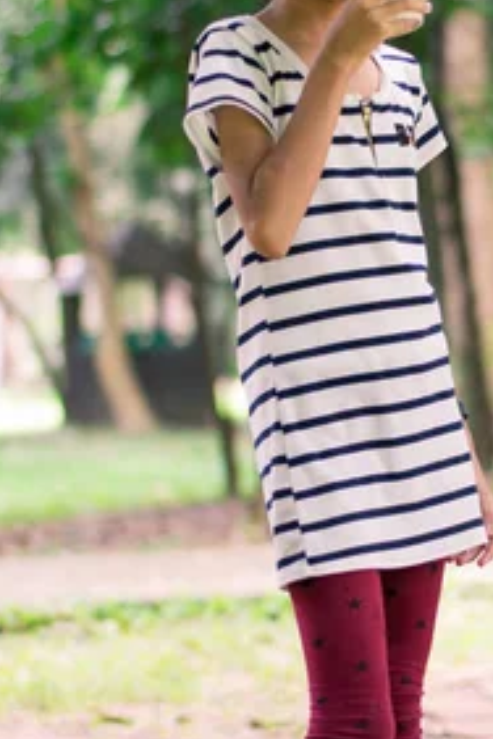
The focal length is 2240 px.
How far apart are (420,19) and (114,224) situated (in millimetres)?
32686

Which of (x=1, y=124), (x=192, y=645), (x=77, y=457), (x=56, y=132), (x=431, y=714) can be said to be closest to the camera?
(x=431, y=714)

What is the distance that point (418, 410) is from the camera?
3304 millimetres

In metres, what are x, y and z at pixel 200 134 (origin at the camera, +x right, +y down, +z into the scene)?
(-0.07, -0.35, 3.34)

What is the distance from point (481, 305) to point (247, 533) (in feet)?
22.3

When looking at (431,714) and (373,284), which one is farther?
(431,714)

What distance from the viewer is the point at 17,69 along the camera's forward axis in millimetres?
15546

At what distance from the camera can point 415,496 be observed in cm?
328

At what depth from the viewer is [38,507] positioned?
53.6 ft

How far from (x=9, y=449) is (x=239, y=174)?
22.7 m

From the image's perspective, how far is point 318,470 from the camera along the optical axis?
10.6 ft

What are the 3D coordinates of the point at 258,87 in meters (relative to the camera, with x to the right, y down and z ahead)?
(0.02, -0.42, 3.33)

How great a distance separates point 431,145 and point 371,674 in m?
0.90

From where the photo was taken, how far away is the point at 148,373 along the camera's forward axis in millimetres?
31582

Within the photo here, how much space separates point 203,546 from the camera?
1244 centimetres

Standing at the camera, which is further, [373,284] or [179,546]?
[179,546]

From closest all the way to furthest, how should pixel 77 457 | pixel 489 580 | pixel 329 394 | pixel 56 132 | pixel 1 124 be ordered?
pixel 329 394 < pixel 489 580 < pixel 1 124 < pixel 77 457 < pixel 56 132

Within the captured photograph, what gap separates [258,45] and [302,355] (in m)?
0.48

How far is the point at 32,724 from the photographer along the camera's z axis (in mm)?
7220

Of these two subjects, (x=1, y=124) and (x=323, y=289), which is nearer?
(x=323, y=289)

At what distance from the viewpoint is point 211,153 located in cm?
337

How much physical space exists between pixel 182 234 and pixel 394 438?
28.5 m

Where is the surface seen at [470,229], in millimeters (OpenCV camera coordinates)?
(1939, -1215, 19340)
